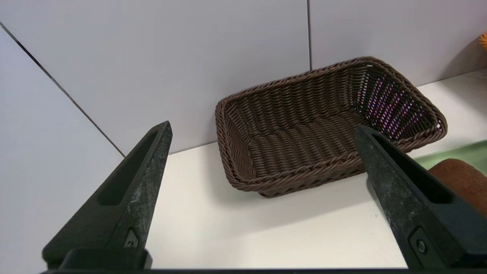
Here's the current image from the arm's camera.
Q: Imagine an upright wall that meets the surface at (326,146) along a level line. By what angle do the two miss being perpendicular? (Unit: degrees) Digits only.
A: 0
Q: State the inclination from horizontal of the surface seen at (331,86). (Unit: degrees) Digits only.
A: 83
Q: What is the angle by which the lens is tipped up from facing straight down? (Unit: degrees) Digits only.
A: 45
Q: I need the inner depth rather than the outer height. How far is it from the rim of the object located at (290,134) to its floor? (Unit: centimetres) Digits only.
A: 9
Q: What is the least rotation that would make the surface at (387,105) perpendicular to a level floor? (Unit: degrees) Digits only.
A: 14
